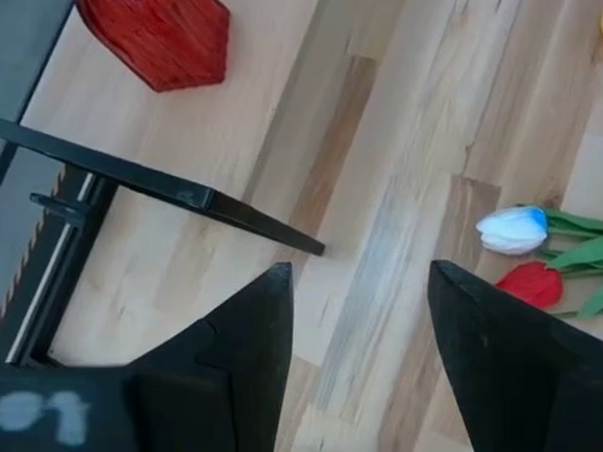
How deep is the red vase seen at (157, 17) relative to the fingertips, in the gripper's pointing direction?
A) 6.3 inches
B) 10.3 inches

A

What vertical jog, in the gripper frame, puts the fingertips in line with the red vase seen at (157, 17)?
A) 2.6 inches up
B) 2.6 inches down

A

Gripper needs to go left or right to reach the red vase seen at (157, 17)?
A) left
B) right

A

